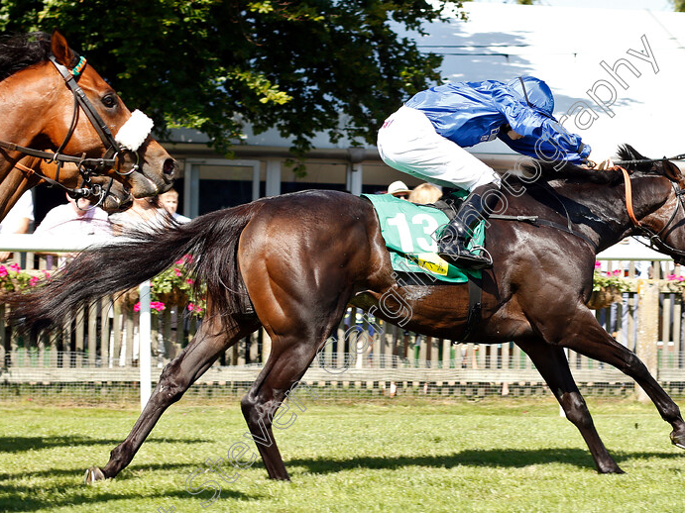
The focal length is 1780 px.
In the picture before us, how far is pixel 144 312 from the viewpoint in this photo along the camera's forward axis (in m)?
12.8

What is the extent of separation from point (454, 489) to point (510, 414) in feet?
19.2

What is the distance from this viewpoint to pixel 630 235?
1036cm

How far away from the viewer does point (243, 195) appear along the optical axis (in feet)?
80.3

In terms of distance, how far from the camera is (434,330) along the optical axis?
31.2ft

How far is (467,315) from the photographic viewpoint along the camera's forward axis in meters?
9.32

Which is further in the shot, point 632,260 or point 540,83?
point 632,260

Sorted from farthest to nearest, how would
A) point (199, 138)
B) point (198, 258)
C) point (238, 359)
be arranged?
point (199, 138) → point (238, 359) → point (198, 258)

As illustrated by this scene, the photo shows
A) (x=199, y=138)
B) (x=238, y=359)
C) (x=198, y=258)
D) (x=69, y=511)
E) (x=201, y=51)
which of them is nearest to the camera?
(x=69, y=511)

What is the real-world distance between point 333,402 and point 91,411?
197 centimetres

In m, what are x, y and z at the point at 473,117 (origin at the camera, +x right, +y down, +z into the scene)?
(0.68, -0.73, 9.29)

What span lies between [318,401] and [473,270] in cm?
548

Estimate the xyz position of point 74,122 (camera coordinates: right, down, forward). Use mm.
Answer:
(-1162, -583, 7724)

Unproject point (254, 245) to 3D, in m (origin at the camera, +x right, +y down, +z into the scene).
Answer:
(-0.44, -0.06, 8.78)

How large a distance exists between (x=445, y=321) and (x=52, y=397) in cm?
556

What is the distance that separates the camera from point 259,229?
8849 millimetres

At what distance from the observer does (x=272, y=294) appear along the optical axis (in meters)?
8.73

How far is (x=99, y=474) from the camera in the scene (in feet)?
28.3

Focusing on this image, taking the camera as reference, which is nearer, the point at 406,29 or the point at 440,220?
the point at 440,220

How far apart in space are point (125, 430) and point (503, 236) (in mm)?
3931

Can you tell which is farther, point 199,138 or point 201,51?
point 199,138

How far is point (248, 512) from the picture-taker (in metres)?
7.55

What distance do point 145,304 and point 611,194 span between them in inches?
156
